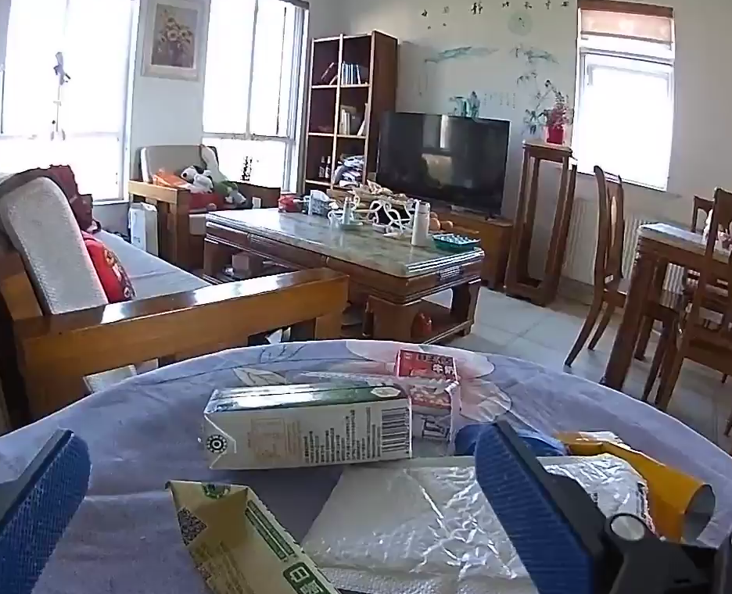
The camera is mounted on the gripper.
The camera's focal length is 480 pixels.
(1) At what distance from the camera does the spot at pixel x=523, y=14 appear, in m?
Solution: 3.421
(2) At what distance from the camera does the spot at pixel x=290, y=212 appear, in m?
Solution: 2.971
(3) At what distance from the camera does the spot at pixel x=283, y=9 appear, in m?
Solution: 4.026
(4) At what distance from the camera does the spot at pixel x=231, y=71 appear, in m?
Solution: 3.816
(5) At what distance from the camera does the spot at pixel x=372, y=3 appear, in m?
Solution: 4.273
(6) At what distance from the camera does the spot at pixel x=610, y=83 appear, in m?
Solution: 3.177
